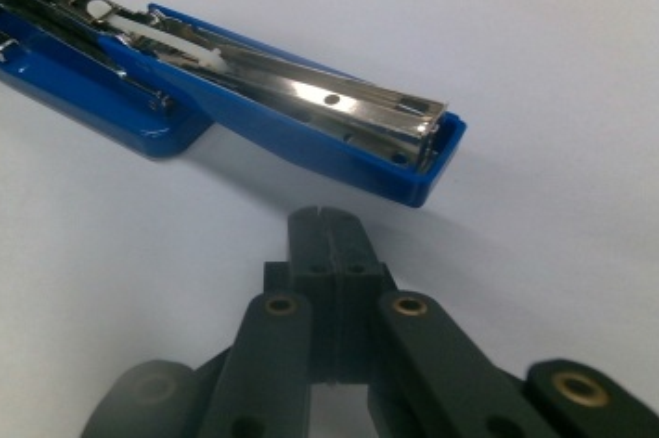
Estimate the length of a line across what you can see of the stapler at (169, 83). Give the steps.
Actual size ≈ 4.8 cm
Opposite edges: (145, 155), (192, 18)
Size in pixels = √((192 - 145)² + (155 - 18)²) = 145 px
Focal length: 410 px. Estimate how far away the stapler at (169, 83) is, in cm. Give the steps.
Depth = focal length × actual size / size in pixels = 410 × 4.8 / 145 = 13.6 cm
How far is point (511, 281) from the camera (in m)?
0.112
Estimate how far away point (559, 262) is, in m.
0.114
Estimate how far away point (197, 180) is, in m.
0.136
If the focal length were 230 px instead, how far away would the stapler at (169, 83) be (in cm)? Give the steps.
Depth = focal length × actual size / size in pixels = 230 × 4.8 / 145 = 7.6 cm
